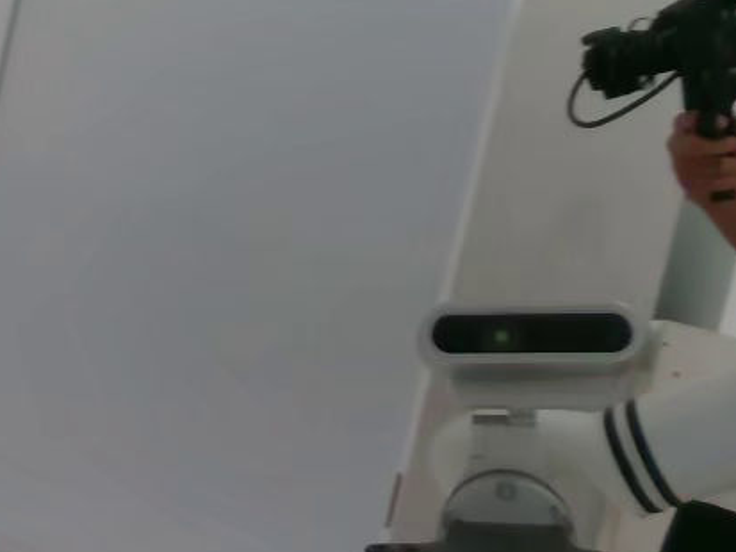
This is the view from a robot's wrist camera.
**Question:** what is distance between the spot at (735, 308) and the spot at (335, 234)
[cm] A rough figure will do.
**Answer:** That's roughly 202 cm.

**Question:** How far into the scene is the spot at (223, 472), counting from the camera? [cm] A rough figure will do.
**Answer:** About 84 cm from the camera.

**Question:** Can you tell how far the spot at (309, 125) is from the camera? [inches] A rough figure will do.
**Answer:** Maybe 33 in.

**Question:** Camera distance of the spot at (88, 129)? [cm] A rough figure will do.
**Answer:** 84 cm or so.

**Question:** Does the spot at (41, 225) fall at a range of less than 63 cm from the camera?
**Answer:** no

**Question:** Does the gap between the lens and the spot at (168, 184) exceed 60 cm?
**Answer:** yes

